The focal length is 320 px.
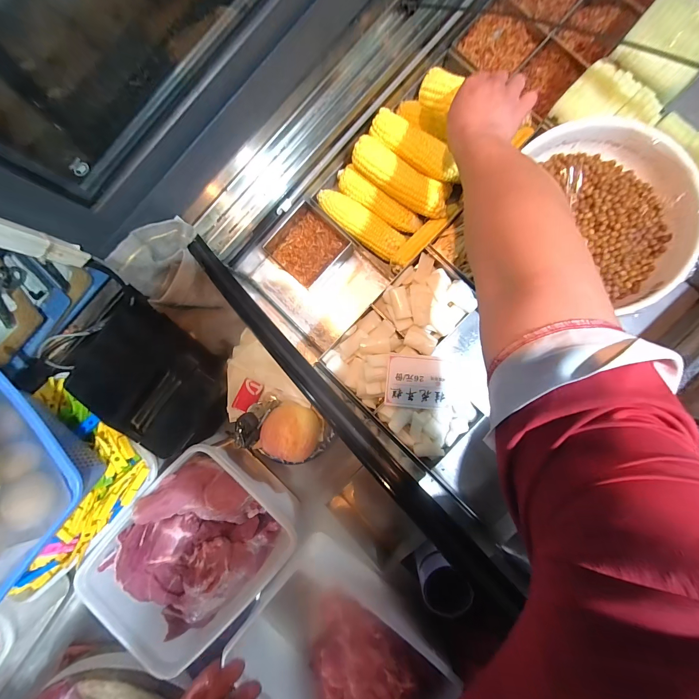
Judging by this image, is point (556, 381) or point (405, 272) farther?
point (405, 272)

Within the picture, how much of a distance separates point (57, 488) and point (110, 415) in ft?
0.343

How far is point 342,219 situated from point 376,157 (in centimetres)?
11.6

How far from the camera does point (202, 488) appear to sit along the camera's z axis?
47.9cm

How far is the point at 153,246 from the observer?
455 mm

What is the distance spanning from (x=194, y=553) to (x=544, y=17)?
1.091 m

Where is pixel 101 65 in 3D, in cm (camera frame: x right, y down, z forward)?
(-41.9, -48.0, 54.0)

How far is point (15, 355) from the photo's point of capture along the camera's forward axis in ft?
1.571

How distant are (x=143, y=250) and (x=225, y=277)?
0.108 metres

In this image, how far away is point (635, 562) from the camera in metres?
0.132

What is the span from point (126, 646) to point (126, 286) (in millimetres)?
538

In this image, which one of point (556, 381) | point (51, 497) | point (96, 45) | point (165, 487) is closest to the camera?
point (556, 381)

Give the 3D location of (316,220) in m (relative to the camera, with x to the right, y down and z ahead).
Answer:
(-0.065, -0.258, 0.639)

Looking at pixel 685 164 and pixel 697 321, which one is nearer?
pixel 685 164

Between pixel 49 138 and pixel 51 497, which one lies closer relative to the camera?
pixel 51 497

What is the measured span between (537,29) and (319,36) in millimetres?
431

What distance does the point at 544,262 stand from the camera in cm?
22.6

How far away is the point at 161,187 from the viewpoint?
1.395ft

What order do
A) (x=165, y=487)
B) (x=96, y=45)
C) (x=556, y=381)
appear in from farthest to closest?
(x=96, y=45)
(x=165, y=487)
(x=556, y=381)

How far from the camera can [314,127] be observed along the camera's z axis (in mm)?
526

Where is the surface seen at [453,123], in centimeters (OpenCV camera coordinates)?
(13.0, -28.2, 39.9)

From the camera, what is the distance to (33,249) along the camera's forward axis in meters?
0.335

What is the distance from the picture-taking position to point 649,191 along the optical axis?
0.431 meters
